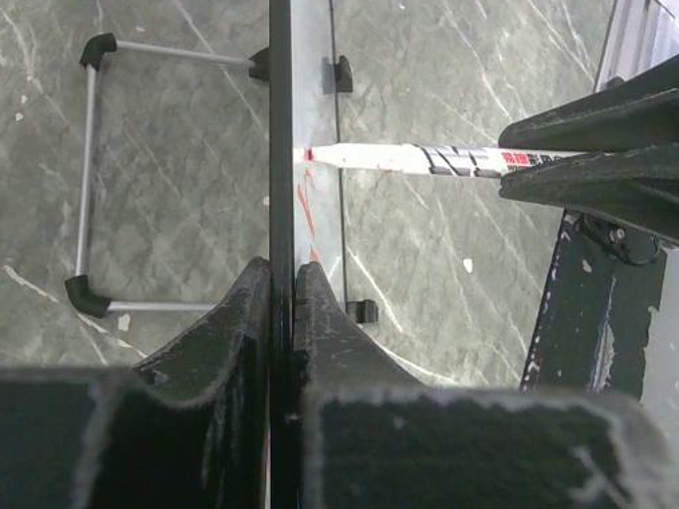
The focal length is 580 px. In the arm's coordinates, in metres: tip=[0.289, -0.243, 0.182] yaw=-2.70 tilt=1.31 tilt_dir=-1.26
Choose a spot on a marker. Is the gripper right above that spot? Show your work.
Marker: at (411, 160)
Spot straight below the gripper: (144, 355)
Gap right in the image: about 0.041 m
Gap up in the image: about 0.043 m
Image right, in the arm's axes = (cos(yaw), sin(yaw)) = (cos(-2.70), sin(-2.70)) = (-0.904, -0.427)
Image up, in the arm's axes = (-sin(yaw), cos(yaw)) = (0.427, -0.904)
Move = gap right * image right + gap up * image up = 0.041 * (-0.904, -0.427) + 0.043 * (0.427, -0.904) = (-0.019, -0.056) m
Goal = tip + move = (0.289, -0.243) + (-0.019, -0.056) = (0.270, -0.299) m
Distance to move = sqrt((-0.019)^2 + (-0.056)^2) = 0.059 m
Lined up (within 0.02 m)? 0.059 >= 0.02, so no
